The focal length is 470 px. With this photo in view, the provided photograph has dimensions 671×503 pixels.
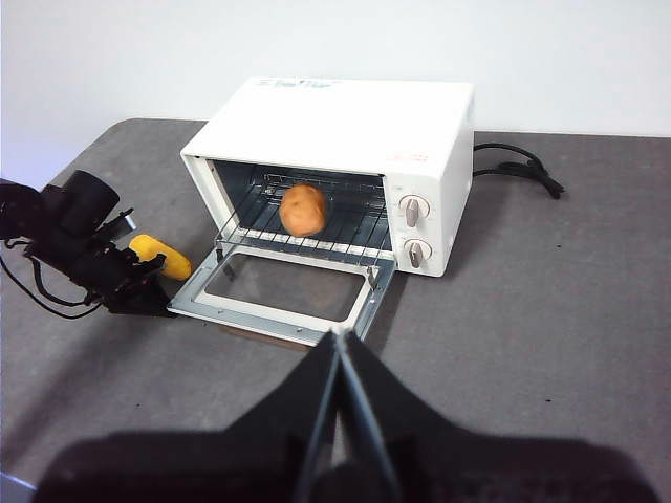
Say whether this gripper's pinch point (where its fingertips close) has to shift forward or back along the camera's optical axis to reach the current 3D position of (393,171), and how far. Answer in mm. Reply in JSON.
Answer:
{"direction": "forward", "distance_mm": 408}

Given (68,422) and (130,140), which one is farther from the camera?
(130,140)

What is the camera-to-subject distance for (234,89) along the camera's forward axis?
3.359ft

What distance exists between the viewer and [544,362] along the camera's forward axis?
573 mm

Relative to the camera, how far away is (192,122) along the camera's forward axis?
3.671 ft

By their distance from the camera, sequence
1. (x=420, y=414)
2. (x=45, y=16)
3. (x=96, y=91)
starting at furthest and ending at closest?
1. (x=96, y=91)
2. (x=45, y=16)
3. (x=420, y=414)

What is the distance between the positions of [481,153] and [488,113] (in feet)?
0.27

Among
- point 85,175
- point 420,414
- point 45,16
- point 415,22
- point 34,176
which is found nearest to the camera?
point 420,414

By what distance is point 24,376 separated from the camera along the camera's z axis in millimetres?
683

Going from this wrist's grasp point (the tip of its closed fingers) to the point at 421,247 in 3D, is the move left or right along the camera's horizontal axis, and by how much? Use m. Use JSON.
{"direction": "right", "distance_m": 0.102}

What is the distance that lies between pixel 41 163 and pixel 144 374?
1.08 meters

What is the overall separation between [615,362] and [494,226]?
0.851 ft

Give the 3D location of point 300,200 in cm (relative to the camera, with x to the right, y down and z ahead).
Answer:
(-5.8, -6.6, 63.3)

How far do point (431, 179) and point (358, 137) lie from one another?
124 mm

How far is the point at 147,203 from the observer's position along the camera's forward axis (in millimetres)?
921

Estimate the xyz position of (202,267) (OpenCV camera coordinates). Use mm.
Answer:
(-216, 27, 726)

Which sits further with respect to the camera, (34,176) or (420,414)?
(34,176)

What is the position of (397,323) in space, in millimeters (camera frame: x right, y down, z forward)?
(74, 100, 646)

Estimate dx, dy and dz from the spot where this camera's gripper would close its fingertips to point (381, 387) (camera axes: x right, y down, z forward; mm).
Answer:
(8, 2, -38)

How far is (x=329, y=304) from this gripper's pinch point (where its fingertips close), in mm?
557

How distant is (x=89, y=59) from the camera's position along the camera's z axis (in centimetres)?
107.8

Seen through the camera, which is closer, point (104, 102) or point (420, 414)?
point (420, 414)

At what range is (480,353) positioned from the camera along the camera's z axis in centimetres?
59.5

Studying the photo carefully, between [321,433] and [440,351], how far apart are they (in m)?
0.54

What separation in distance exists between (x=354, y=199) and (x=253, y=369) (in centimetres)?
28.4

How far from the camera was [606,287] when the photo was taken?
62.9 centimetres

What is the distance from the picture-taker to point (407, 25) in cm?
81.0
